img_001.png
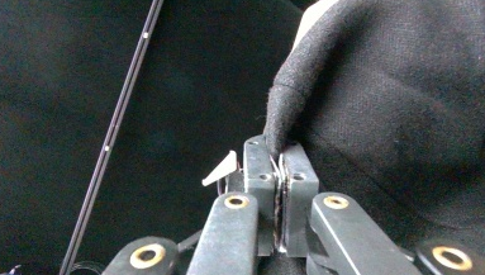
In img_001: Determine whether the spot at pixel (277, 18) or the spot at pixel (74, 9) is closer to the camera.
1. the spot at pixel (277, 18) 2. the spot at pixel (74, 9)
2. the spot at pixel (74, 9)
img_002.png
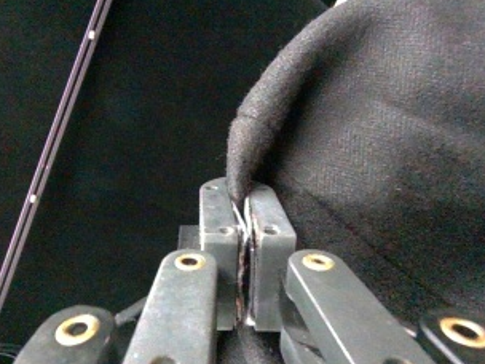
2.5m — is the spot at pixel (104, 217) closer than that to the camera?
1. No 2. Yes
2. Yes
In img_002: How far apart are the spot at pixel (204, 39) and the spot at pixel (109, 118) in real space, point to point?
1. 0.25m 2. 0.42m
2. 0.42m
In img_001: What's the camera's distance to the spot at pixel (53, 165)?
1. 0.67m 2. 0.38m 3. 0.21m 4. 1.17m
4. 1.17m
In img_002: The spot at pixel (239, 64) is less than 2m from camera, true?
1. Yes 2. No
1. Yes
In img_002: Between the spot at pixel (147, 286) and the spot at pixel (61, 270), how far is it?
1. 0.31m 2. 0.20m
1. 0.31m
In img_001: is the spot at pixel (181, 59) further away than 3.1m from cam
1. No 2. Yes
1. No
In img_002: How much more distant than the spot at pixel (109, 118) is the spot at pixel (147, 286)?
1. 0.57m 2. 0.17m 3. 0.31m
2. 0.17m
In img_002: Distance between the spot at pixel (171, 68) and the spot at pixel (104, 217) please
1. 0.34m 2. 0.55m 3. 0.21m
2. 0.55m
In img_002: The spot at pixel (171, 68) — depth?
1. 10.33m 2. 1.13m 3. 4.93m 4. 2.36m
2. 1.13m
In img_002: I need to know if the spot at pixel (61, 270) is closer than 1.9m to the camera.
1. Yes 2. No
1. Yes
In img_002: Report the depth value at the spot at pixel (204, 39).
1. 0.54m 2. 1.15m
2. 1.15m
